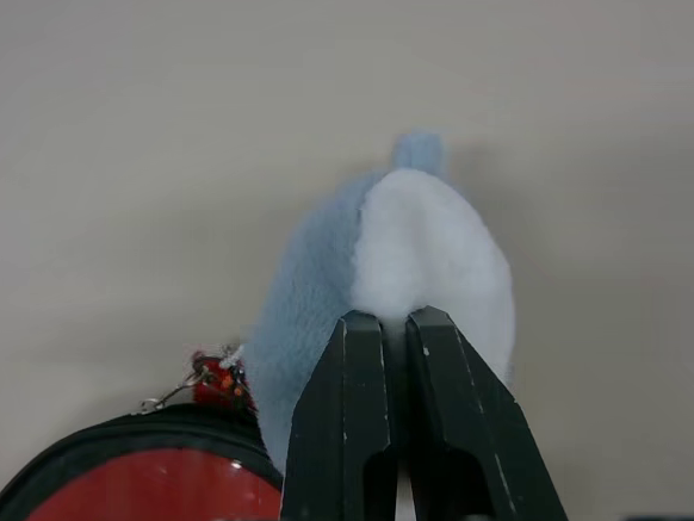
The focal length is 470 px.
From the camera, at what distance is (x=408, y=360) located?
0.08 meters

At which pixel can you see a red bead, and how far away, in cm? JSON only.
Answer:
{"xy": [205, 382], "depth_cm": 16.3}

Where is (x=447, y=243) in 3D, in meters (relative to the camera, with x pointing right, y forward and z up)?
(0.022, 0.103, 0.004)

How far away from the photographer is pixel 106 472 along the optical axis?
15.0cm

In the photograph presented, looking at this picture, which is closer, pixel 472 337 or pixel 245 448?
pixel 472 337

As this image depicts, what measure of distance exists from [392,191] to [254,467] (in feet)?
0.31

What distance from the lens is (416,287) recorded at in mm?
94

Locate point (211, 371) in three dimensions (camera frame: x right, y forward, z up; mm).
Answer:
(-48, 163, -39)

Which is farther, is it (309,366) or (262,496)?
(262,496)

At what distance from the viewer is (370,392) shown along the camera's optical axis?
0.219 feet

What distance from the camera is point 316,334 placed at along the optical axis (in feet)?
0.33

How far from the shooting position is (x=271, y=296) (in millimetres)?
121

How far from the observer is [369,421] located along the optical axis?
63mm

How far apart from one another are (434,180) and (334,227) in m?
0.03

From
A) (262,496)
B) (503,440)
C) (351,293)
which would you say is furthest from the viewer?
(262,496)

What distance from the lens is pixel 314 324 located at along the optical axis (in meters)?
0.10

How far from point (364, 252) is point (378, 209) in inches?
0.40

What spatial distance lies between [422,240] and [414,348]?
3.0cm
